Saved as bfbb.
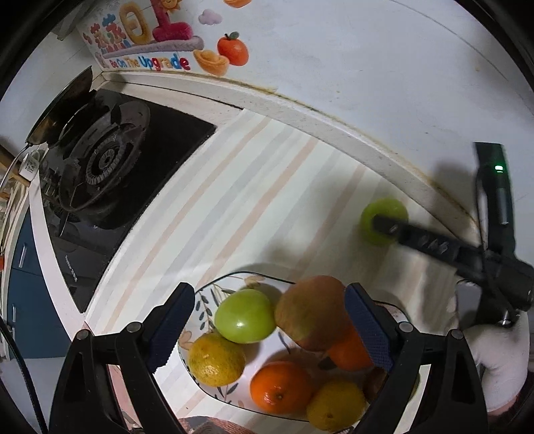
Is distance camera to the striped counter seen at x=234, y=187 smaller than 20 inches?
Yep.
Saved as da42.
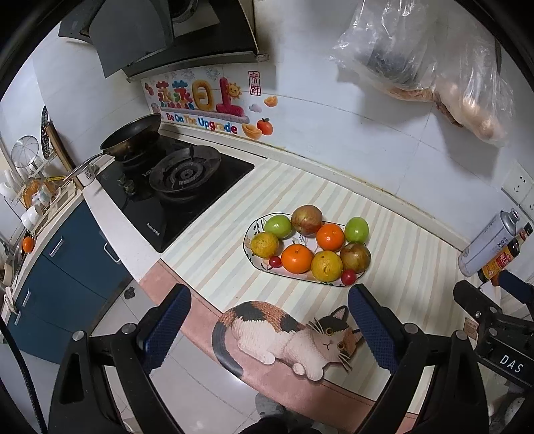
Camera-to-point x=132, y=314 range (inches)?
42.0
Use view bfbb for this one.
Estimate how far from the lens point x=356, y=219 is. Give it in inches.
9.6
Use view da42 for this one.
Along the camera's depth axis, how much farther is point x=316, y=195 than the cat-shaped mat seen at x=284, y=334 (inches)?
8.3
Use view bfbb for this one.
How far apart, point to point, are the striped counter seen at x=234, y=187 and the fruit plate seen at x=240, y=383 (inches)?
9.7
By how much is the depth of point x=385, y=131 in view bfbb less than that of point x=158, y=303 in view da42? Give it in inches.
7.3
